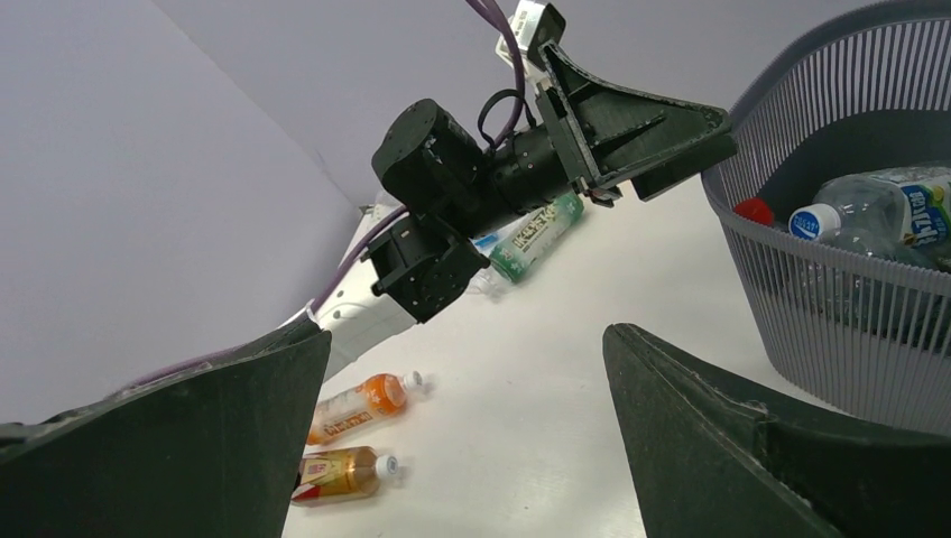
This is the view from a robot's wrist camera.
Q: Is the blue label seen at (929, 218) to the gripper's left or to its right?
A: right
Q: how far in front of the tool tip is the blue label seen at (929, 218), along the approach
Give it in m. Number only.
A: 0.175
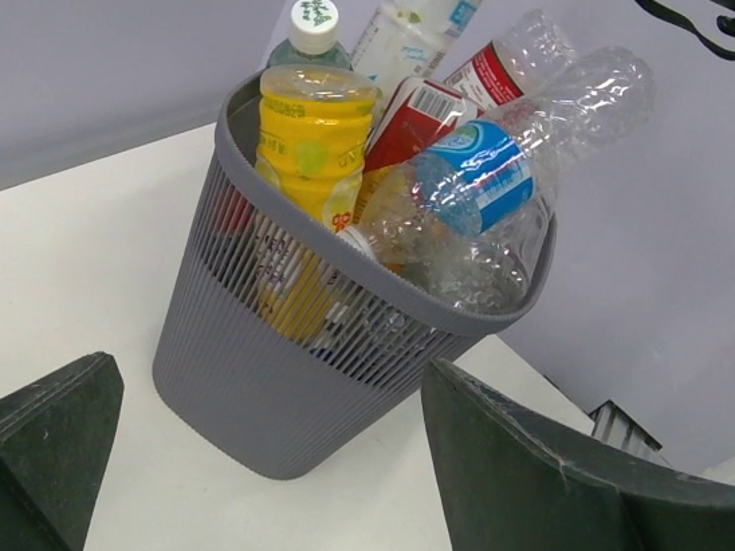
Q: Is the yellow bottle to the gripper's left or to its right?
A: right
Q: how far in front of the tool tip is the yellow bottle, along the approach
Give it in m. Number only.
A: 0.225
